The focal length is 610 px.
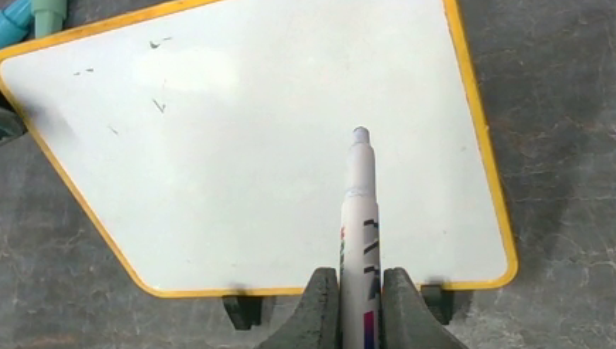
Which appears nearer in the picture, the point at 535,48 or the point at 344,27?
the point at 344,27

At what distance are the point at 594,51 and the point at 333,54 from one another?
192 mm

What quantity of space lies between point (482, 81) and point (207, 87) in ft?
0.63

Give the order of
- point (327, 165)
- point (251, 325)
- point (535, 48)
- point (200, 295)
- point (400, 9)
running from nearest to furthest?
point (400, 9) < point (327, 165) < point (535, 48) < point (251, 325) < point (200, 295)

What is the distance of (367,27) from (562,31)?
0.18m

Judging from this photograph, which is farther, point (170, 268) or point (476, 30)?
point (170, 268)

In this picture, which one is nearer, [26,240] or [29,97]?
[29,97]

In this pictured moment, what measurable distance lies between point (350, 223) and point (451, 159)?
0.18 metres

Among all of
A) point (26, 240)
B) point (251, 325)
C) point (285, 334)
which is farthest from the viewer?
point (26, 240)

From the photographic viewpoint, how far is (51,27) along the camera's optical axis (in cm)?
63.9

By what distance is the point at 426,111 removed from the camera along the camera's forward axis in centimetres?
31.2

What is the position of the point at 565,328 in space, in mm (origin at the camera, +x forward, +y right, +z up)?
(360, 160, -95)

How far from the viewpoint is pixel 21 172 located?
64.1 centimetres

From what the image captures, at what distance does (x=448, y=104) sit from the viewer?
305mm

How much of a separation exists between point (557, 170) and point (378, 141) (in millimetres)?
134

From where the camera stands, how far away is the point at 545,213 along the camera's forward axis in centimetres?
38.2

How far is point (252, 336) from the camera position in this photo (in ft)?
1.54

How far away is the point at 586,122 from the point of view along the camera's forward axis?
1.253ft

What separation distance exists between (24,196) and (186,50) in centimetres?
36.6

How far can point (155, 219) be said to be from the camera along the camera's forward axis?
444 mm

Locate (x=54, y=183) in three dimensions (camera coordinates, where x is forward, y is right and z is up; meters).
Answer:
(0.615, -0.241, -0.010)

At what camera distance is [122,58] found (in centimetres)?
36.8

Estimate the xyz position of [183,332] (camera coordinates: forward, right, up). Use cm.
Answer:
(50.1, -9.9, -12.8)
